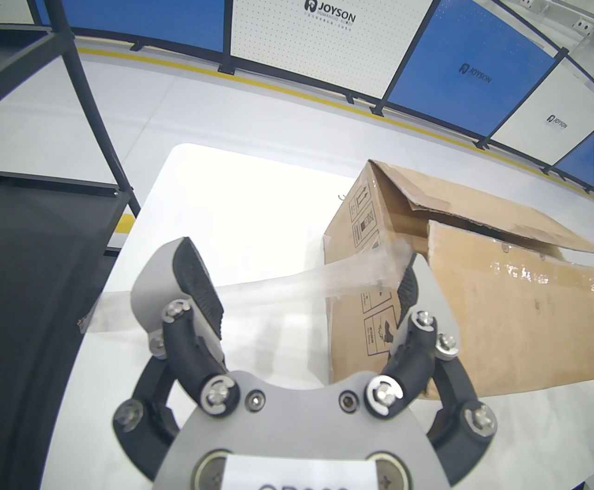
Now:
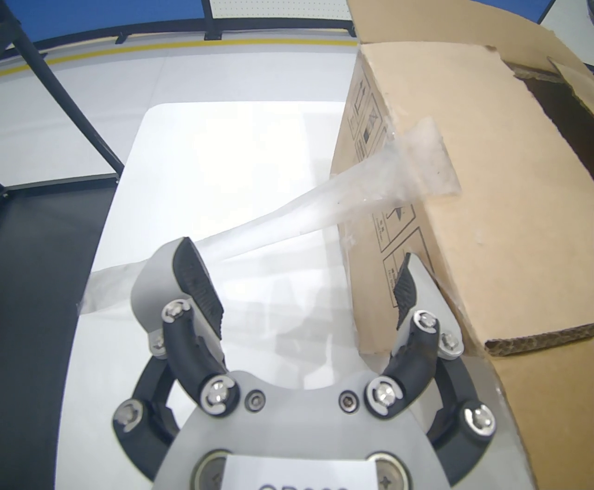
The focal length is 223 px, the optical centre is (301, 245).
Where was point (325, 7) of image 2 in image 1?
[330, 73]
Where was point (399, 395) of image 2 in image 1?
on the gripper
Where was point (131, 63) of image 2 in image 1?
[141, 73]
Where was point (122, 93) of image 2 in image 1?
[126, 98]
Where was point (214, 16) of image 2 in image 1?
[232, 53]
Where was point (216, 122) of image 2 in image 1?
[235, 172]
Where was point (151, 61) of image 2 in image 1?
[162, 77]
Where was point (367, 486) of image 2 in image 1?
on the gripper
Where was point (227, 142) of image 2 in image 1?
[244, 192]
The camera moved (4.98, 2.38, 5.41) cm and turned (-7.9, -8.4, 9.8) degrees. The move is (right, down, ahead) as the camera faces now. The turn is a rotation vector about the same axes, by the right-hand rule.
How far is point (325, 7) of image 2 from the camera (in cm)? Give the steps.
Same point in image 1: (330, 73)
Lens distortion: too large to triangulate
Depth ≈ 158.2 cm
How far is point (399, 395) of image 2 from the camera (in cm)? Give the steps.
Same point in image 1: it moves with the camera, so can't triangulate
Depth ≈ 5.7 cm
